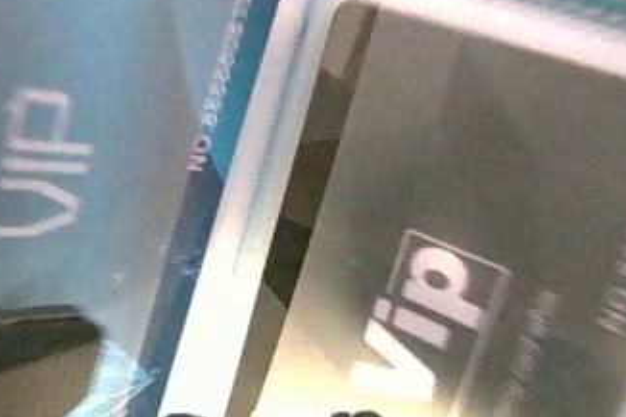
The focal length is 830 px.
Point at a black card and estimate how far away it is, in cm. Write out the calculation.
Pixel: (515, 198)
Opposite edges: (424, 410), (542, 55)
Size in the image = √((542 - 424)² + (410 - 55)²) = 374 px
Physical size ≈ 5.1 cm
Distance = focal length × physical size / size in the image = 830 × 5.1 / 374 = 11.3 cm
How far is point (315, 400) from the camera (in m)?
0.12
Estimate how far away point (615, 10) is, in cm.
10.7
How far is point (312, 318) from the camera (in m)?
0.12
